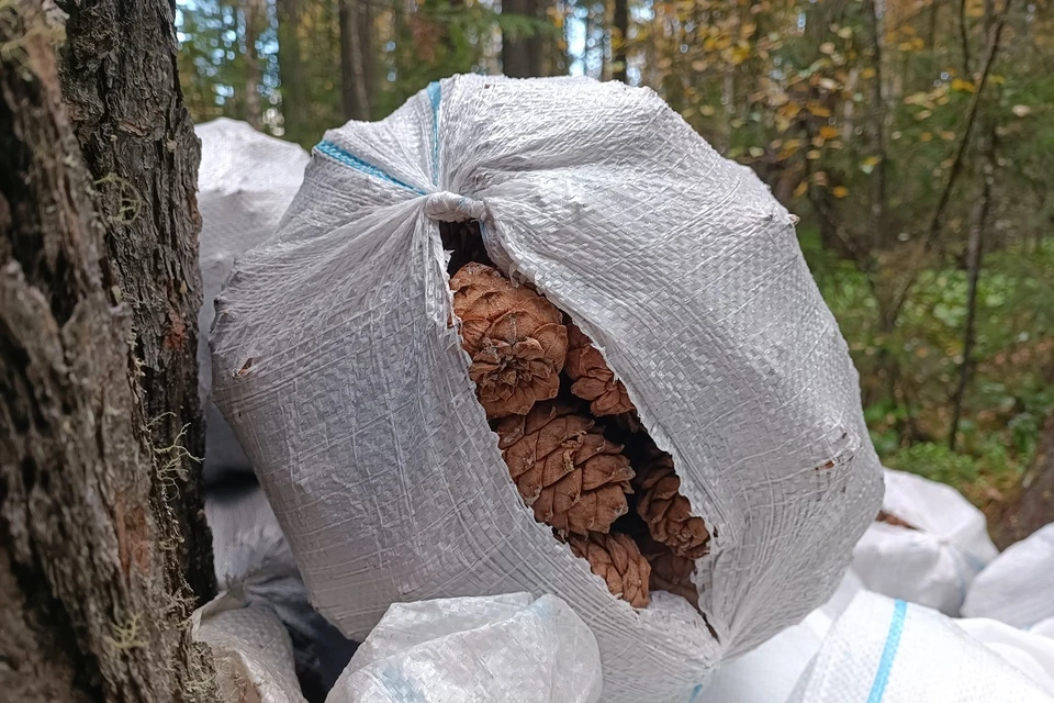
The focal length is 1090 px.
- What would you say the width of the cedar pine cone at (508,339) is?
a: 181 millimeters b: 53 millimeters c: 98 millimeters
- b
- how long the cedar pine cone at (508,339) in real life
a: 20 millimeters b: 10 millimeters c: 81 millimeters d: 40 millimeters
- c
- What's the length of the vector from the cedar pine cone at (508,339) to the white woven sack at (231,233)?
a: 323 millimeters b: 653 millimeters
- a
